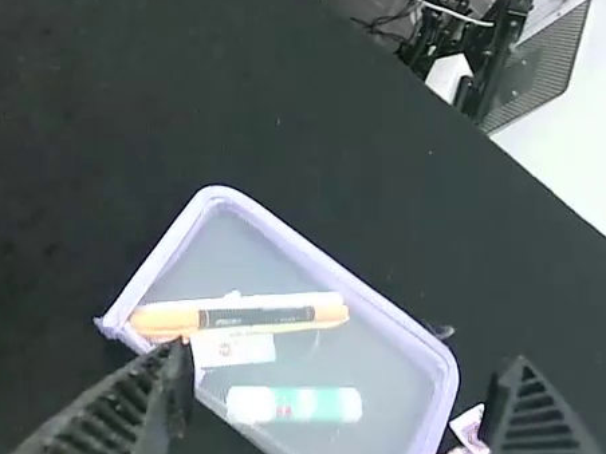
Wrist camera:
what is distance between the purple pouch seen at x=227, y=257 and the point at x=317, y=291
around 6.2 cm

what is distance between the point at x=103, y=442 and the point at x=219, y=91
around 32.9 cm

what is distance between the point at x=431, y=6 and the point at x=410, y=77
around 92.8 cm

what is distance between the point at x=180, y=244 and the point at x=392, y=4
around 120.5 cm

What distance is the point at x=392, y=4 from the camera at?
around 140.6 cm

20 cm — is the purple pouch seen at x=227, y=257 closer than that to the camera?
no

